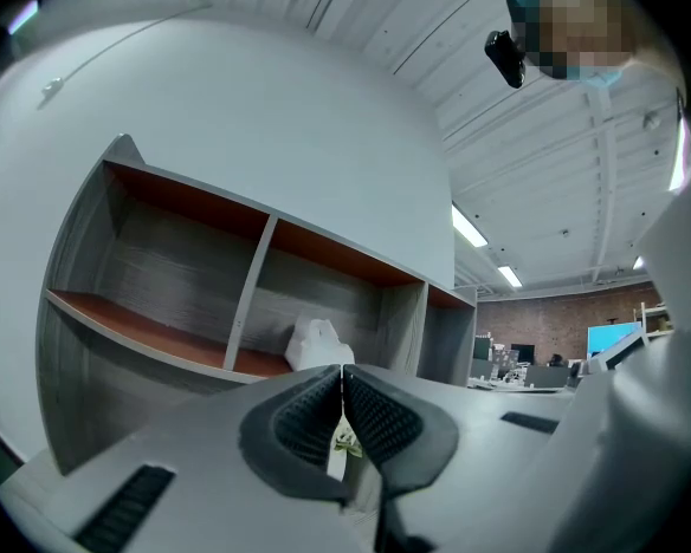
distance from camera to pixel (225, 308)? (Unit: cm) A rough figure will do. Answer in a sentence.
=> Measured from the camera, pixel (225, 308) is 28 centimetres away.
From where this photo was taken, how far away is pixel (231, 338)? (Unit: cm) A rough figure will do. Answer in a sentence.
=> The camera sees pixel (231, 338) at a depth of 17 centimetres.
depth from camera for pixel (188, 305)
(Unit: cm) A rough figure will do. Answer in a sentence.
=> Along the camera's viewing axis, pixel (188, 305) is 24 centimetres out.
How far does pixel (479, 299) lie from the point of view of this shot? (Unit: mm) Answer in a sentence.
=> From the viewpoint of this photo, pixel (479, 299) is 4410 millimetres away.
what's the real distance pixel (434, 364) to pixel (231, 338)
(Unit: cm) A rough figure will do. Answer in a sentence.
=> Pixel (434, 364) and pixel (231, 338) are 57 centimetres apart.
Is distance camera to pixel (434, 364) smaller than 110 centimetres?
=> yes
